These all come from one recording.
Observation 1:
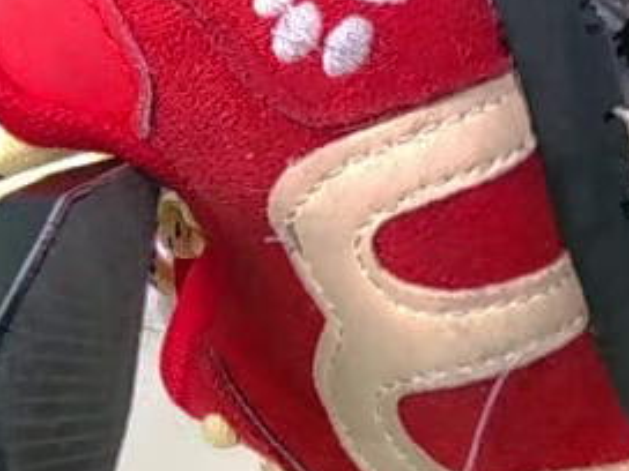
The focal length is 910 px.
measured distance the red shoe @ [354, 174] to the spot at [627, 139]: 2.9 cm
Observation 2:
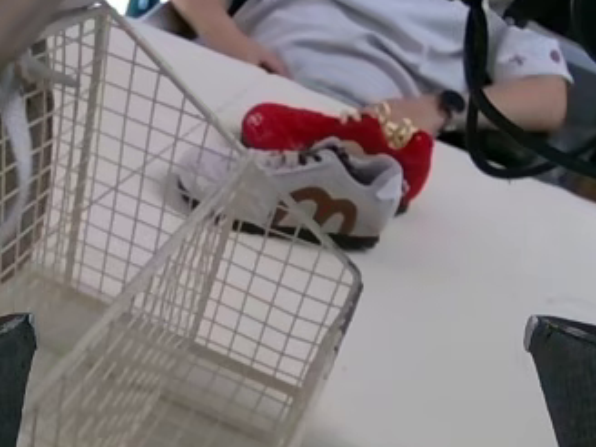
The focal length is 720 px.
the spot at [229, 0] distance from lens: 119.7 cm
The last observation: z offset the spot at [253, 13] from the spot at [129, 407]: 83.0 cm
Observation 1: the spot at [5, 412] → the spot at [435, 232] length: 4.8 cm
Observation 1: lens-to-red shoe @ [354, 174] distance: 9.5 cm
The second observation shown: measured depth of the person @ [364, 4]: 110.1 cm
